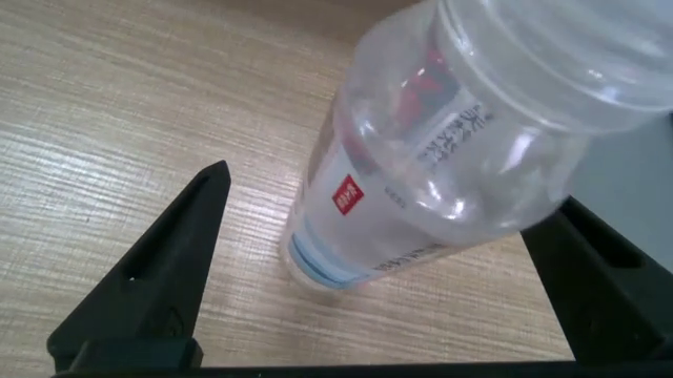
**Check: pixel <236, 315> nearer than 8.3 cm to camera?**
no

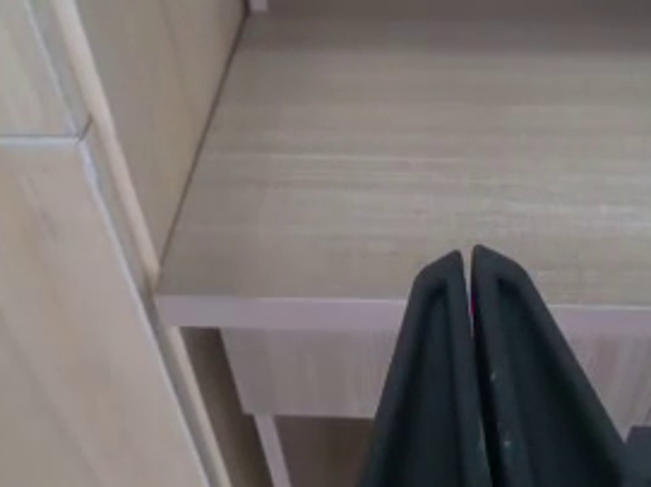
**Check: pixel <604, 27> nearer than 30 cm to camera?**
no

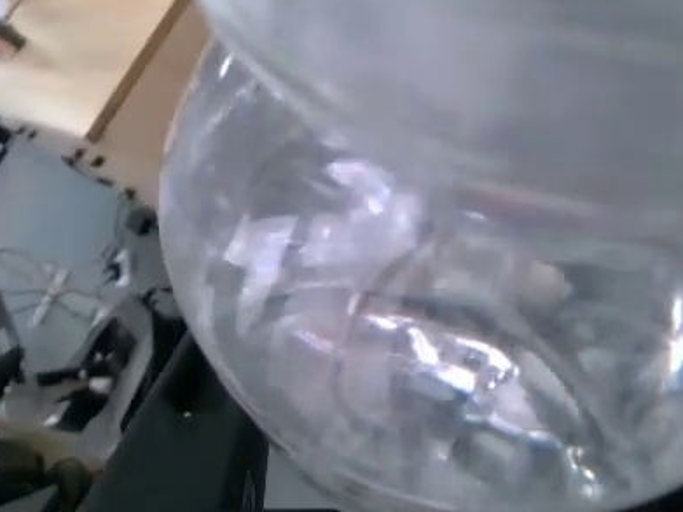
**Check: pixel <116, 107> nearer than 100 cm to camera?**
yes

